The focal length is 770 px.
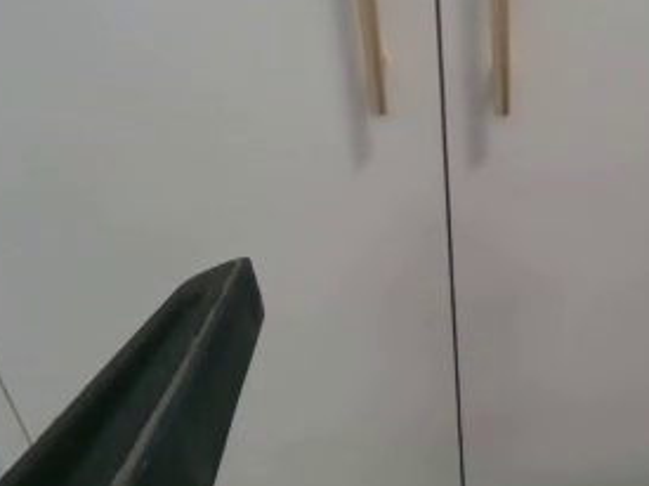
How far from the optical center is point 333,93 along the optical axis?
538 millimetres

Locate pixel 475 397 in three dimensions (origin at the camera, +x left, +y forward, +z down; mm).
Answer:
(-130, 645, 132)

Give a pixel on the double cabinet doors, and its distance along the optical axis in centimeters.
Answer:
(444,187), 55.6 centimeters

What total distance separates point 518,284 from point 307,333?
0.176 metres

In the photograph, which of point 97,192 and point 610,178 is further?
point 97,192

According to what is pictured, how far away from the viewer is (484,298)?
0.594 metres

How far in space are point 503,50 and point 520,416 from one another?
1.073 feet

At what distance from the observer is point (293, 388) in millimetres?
670

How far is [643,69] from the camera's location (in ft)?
1.598

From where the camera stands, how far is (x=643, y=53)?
0.483 metres

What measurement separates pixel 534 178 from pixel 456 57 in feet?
0.331

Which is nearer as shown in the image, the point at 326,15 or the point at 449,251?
the point at 326,15

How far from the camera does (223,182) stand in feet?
1.924

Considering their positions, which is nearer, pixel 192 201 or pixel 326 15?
pixel 326 15

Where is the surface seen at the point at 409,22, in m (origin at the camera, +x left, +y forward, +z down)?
(-0.057, 0.505, -0.141)

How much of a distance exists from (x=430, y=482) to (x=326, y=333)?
0.189 metres

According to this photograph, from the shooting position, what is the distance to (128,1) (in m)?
0.536

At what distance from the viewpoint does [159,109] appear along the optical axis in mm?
567
